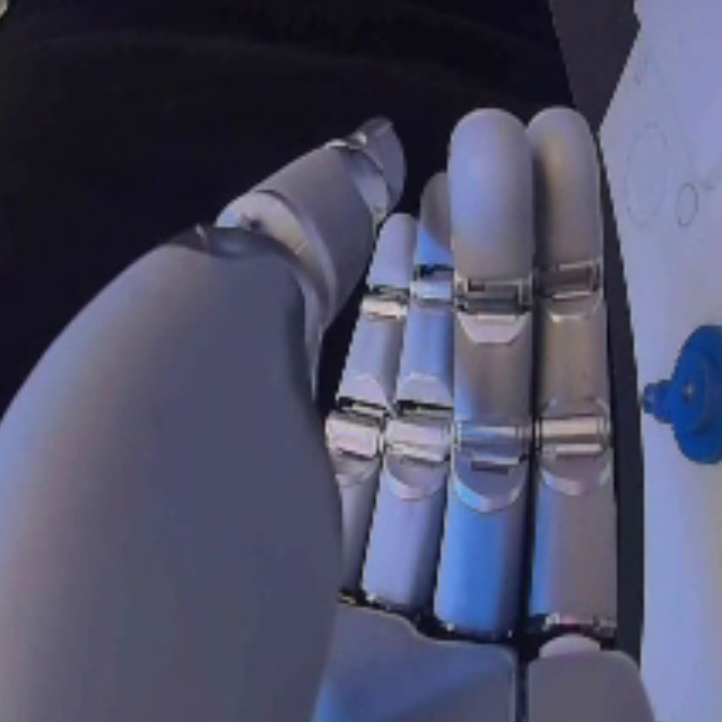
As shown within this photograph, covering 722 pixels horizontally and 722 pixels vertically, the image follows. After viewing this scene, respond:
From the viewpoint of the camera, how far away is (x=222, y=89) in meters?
0.81

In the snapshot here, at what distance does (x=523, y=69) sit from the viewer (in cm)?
78.7

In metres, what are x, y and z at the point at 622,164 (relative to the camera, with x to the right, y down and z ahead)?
(0.236, -0.133, 0.364)

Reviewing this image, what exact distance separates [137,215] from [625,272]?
0.74 metres

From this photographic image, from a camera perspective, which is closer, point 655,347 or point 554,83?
point 655,347

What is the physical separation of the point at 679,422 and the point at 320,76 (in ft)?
2.54

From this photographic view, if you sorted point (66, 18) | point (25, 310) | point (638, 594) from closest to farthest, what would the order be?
point (638, 594), point (25, 310), point (66, 18)

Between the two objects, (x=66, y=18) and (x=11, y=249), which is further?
(x=66, y=18)

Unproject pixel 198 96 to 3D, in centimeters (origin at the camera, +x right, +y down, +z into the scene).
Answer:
(-31.4, -42.6, 81.0)

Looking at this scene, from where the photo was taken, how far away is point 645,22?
29.7 cm

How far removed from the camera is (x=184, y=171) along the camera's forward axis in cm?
74.9

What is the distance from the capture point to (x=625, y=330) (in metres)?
0.35

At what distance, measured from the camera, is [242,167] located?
29.20 inches

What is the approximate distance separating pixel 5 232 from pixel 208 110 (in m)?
0.49

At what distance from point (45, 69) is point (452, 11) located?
3.403 ft

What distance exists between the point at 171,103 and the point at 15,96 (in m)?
0.56

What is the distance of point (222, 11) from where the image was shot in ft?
2.95

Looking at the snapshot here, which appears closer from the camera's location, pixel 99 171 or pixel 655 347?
pixel 655 347

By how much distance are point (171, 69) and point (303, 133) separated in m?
0.37

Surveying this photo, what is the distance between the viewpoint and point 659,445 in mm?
281

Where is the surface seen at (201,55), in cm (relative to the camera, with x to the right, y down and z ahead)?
(-32.6, -52.8, 85.1)

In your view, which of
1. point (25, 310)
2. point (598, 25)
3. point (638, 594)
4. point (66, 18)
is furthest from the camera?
point (66, 18)

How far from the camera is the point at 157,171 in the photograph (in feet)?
2.48
